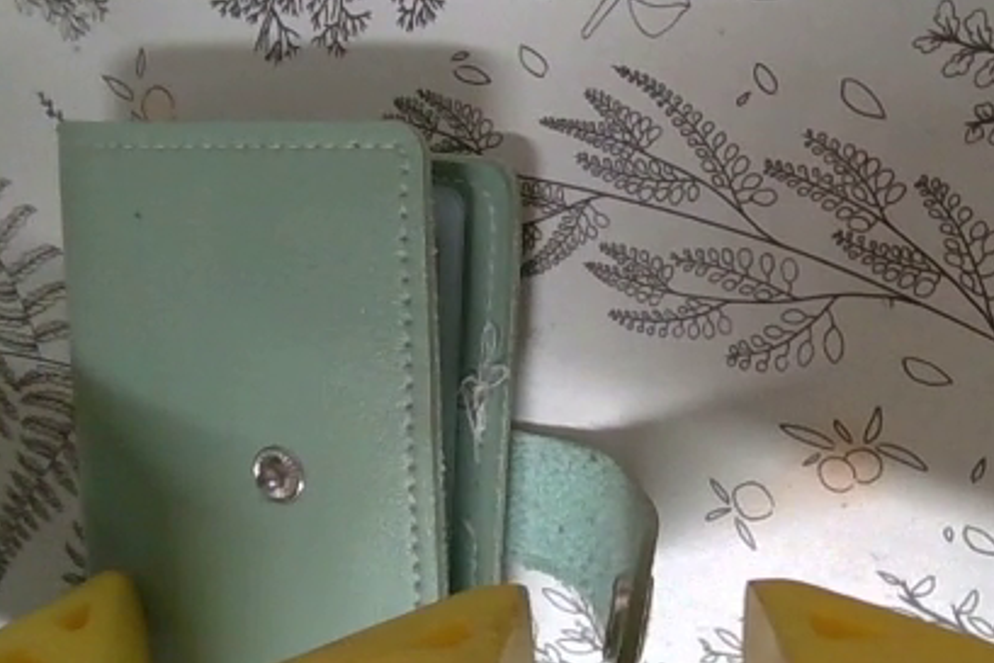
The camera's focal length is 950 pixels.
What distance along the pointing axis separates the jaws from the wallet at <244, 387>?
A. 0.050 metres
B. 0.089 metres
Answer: A. 0.050 metres
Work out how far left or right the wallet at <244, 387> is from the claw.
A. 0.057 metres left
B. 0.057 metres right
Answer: A. 0.057 metres left
